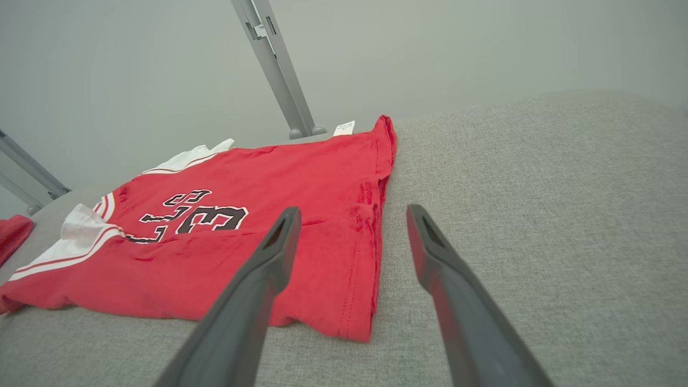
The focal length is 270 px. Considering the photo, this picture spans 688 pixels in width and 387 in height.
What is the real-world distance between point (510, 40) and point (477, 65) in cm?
7.4

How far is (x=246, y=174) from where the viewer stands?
1.110ft

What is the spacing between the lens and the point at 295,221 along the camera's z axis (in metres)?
0.098

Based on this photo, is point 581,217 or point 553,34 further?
point 553,34

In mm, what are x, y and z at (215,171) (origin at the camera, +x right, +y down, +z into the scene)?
(-177, -29, 365)

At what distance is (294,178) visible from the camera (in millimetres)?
304

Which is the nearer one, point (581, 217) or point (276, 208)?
point (581, 217)

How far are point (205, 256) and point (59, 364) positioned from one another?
147 mm

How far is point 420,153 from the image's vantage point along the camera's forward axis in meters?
0.287

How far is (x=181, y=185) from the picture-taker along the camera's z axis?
36.8cm

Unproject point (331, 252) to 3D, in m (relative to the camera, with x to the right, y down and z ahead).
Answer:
(-0.009, 0.045, 0.198)

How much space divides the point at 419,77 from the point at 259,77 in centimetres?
38.4

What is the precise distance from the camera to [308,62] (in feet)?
1.993

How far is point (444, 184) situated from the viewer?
24.1 centimetres

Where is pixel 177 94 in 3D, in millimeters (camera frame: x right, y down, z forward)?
(-451, -264, 705)

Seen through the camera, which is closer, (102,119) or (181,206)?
(181,206)

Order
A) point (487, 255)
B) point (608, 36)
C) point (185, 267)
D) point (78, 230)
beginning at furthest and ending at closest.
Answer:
point (608, 36), point (78, 230), point (185, 267), point (487, 255)

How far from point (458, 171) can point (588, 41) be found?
55.9cm

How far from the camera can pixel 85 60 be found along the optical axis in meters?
0.658

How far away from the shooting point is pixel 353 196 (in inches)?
9.62

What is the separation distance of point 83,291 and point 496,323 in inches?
13.35

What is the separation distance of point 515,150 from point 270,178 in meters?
0.260

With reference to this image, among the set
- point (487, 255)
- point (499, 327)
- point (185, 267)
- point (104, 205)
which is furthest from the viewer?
point (104, 205)
